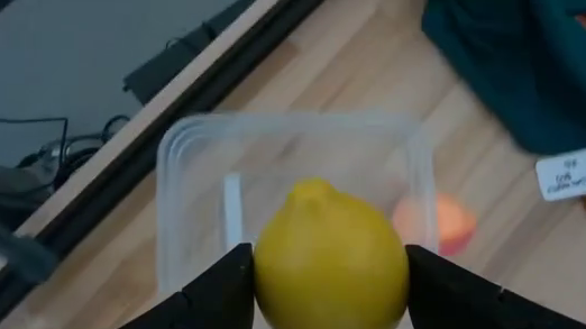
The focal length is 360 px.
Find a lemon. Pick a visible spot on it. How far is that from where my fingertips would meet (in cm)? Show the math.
Where the fingertips would meet: at (330, 264), depth ≈ 11.0 cm
Lemon: at (330, 254), depth ≈ 8.3 cm
Forward = object depth − fingertip depth = 8.3 − 11.0 = -2.7 cm
Right of the fingertips ≈ -0.2 cm
Down from the fingertips ≈ -0.7 cm
Straight-line distance = √(forward² + right² + down²) = √((-2.7)² + (-0.2)² + (-0.7)²) = 2.8 cm
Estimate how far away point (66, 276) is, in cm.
27.2
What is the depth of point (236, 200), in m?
0.284
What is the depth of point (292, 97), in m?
0.298
